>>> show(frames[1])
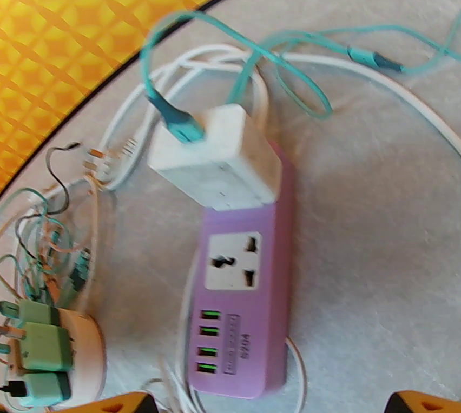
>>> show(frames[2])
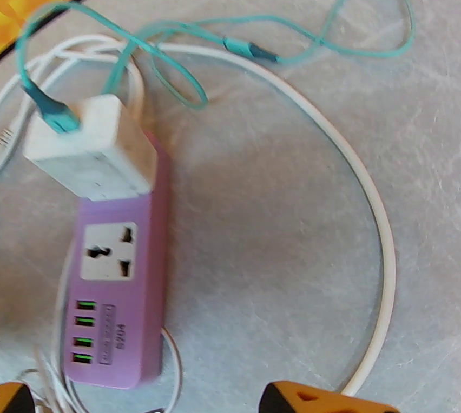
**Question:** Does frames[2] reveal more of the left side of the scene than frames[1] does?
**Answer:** No.

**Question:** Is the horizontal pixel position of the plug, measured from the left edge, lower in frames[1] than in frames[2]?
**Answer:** No.

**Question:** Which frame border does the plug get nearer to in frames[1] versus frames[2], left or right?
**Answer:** Right.

